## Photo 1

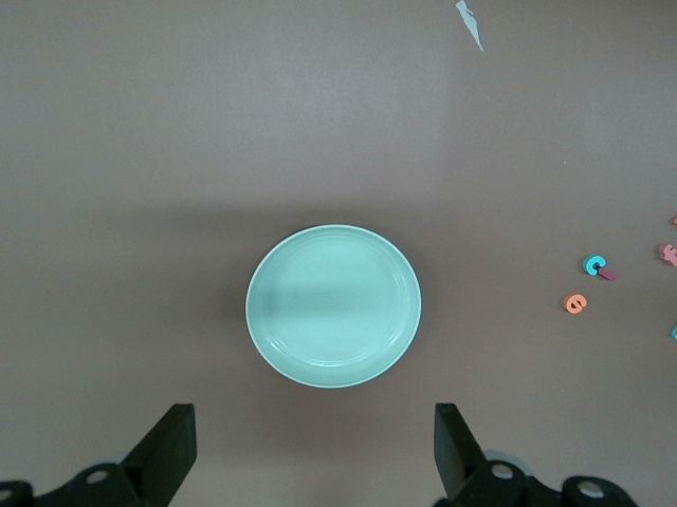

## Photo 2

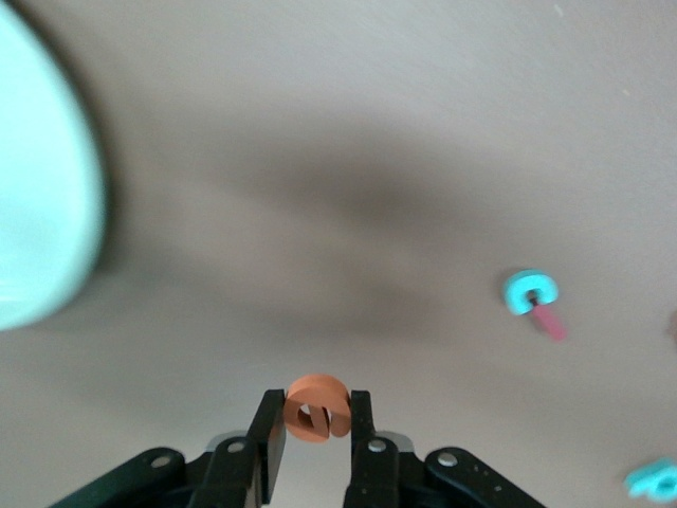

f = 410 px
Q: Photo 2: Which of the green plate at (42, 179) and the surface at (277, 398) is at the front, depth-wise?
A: The surface at (277, 398)
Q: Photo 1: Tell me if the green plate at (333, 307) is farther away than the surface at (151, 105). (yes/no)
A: Yes
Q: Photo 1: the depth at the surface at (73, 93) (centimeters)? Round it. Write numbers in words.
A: Forty centimetres
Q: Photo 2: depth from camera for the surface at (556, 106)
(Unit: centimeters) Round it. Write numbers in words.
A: Nineteen centimetres
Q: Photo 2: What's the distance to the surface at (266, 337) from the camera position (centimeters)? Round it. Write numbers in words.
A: Twenty-five centimetres
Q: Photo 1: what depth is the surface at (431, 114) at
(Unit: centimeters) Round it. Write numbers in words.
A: Forty-four centimetres
